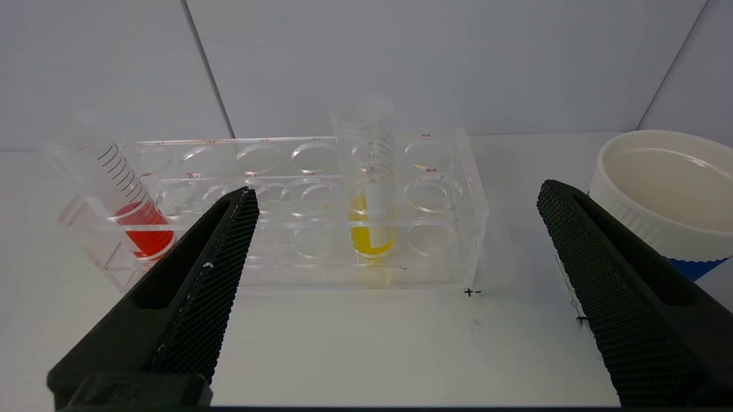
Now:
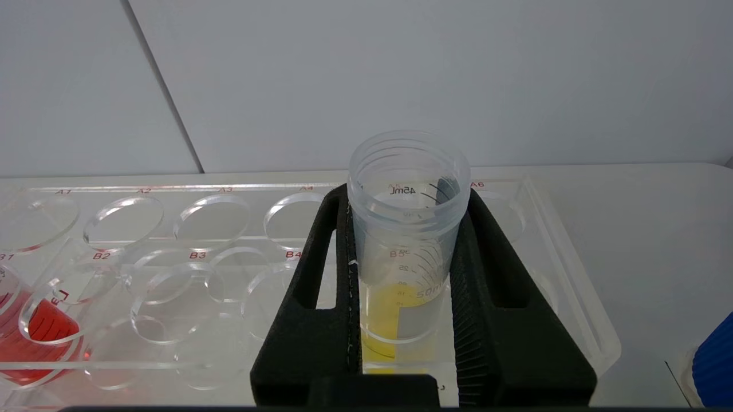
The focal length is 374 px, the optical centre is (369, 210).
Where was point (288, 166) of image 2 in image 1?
[307, 125]
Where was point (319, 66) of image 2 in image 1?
[327, 49]
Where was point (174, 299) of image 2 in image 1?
hidden
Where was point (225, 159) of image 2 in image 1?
[261, 122]
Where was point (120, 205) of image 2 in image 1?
[194, 152]
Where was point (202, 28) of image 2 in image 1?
[247, 26]
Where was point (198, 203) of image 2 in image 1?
[246, 150]
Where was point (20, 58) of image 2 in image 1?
[125, 53]
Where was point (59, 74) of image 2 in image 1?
[149, 63]
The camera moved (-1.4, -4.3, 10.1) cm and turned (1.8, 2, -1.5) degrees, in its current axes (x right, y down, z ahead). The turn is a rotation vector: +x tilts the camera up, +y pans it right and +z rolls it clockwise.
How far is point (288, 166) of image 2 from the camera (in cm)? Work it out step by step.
In image 1: (307, 125)
Lens distortion: small
With the camera's turn undone = (307, 125) rotated by (-1.8, -2, 1.5) degrees = (296, 135)
Shift in y = 135 - 166 = -31 px
Pixels from centre = 135 - 210 = -75 px
Depth = (focal length * move down - pixels from centre * move ahead) / shift = (374 * (-4.3) - (-75) * 10.1) / (-31) = (-1608.2 - (-757.5)) / (-31) = -850.7 / (-31) = 27.4 cm
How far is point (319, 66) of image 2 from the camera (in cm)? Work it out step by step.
In image 1: (327, 49)
Lens distortion: small
With the camera's turn undone = (327, 49) rotated by (-1.8, -2, 1.5) degrees = (318, 61)
Shift in y = 61 - 66 = -5 px, too small to triangulate
Depth: about 22.7 cm
